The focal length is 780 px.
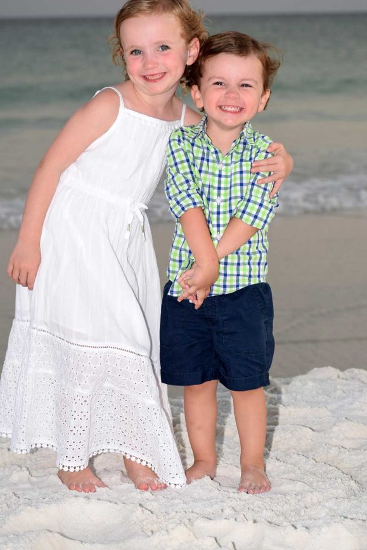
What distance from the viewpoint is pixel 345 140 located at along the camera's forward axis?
10218 mm

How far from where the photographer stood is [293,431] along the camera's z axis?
279cm

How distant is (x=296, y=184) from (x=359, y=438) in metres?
5.23

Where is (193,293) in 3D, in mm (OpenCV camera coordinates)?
(29, 54, 2243)

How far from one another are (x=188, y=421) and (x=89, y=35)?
65.9ft

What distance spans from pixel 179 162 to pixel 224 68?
11.7 inches

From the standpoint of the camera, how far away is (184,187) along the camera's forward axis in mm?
2241

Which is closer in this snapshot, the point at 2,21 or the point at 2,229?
the point at 2,229

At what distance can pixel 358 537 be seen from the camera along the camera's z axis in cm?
202

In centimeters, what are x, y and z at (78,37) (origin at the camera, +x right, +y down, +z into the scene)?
(-281, -639, 2083)

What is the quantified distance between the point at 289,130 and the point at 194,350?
9077mm

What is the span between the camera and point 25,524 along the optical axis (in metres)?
2.14

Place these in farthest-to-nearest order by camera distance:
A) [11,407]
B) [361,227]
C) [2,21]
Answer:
[2,21] → [361,227] → [11,407]

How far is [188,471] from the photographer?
2.44 m

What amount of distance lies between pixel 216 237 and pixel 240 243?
0.08 m

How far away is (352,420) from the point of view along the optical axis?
2.84 meters

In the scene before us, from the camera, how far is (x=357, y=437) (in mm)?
2757

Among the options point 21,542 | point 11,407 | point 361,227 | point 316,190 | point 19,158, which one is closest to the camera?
point 21,542

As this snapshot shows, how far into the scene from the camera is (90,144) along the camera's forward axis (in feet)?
7.55

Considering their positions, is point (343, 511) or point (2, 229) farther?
point (2, 229)

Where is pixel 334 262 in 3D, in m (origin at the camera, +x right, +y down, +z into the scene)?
(0.99, -0.08, 5.13)

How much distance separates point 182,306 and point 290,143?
8.02 meters

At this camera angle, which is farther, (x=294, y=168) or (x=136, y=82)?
(x=294, y=168)
